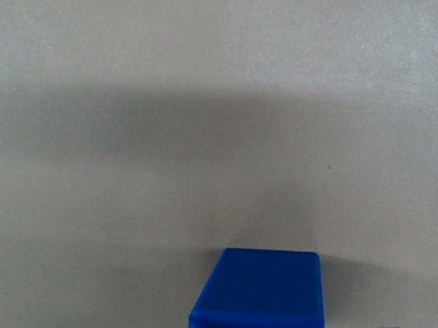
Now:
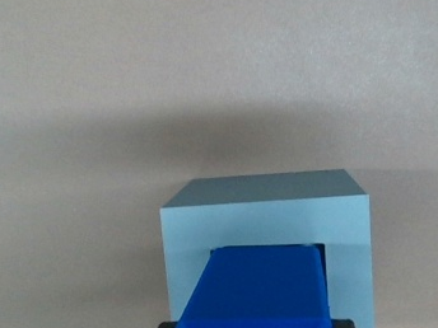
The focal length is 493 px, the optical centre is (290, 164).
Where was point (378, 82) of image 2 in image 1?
out of view
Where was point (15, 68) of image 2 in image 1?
out of view
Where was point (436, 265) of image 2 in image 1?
out of view
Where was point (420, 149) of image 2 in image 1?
out of view
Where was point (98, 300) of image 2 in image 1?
out of view
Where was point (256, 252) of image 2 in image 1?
moved
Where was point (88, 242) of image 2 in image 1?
out of view
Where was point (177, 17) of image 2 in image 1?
out of view
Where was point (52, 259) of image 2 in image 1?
out of view
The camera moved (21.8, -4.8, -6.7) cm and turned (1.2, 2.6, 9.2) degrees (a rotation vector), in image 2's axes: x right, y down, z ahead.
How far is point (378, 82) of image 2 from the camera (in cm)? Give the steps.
Match in image 1: out of view, so can't triangulate
Depth by eye ≈ 28.4 cm
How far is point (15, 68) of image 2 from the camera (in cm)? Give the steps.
Match in image 1: out of view, so can't triangulate
Depth by eye ≈ 27.9 cm
